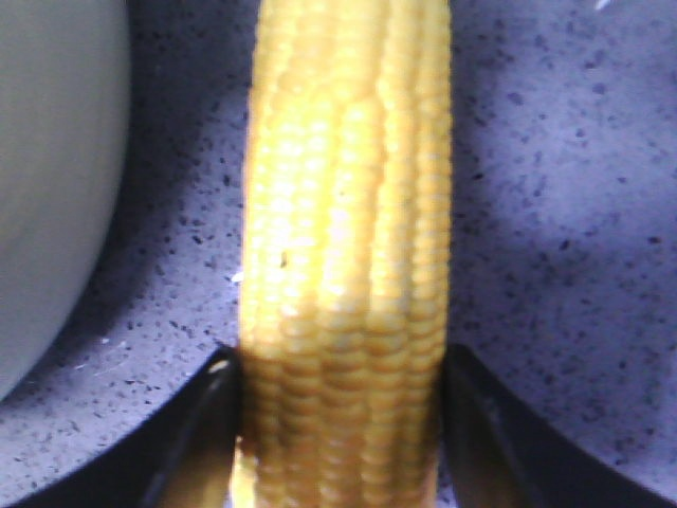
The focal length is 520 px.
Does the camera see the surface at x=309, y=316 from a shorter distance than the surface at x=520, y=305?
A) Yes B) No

A)

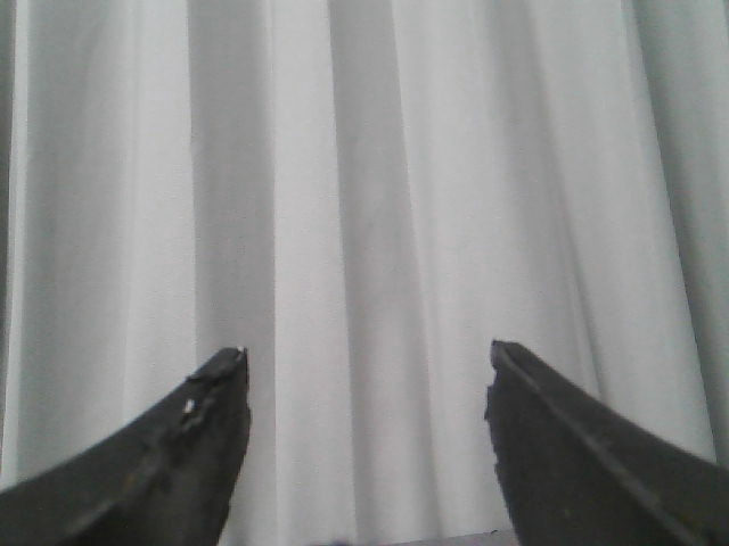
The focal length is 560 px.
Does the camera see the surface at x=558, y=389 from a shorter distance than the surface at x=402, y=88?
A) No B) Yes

B)

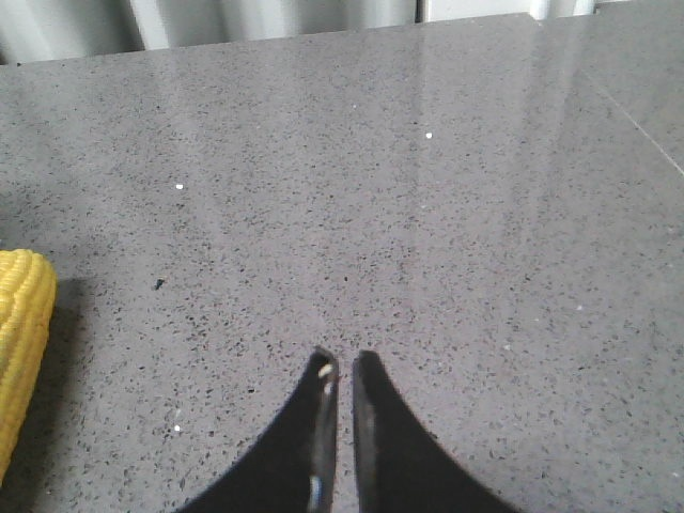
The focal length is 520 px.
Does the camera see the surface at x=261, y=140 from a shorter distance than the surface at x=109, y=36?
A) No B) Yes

B)

